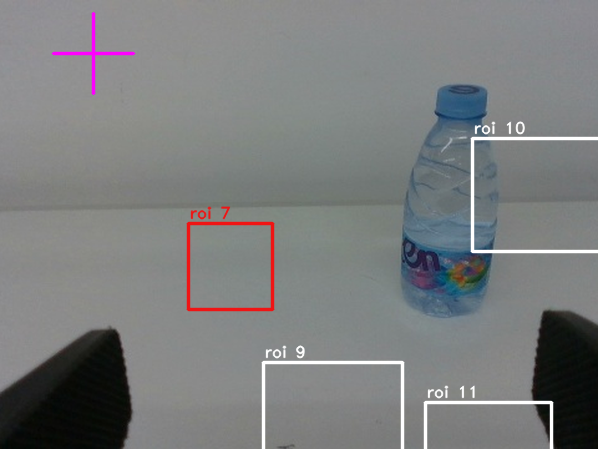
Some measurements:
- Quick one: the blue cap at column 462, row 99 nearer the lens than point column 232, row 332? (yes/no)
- yes
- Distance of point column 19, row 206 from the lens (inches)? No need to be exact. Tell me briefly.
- Depth: 26 inches.
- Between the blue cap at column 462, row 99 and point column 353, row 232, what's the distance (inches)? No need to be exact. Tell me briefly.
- It's about 9 inches.
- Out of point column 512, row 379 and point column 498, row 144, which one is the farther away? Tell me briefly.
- The farther one is point column 498, row 144.
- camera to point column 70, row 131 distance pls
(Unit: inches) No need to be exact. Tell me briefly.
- I'd estimate 25 inches.
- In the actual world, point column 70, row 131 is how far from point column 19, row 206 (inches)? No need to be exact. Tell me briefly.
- Around 5 inches.
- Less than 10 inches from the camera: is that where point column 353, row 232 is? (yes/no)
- no
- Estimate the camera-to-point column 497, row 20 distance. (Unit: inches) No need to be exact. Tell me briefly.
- 23 inches from the camera.
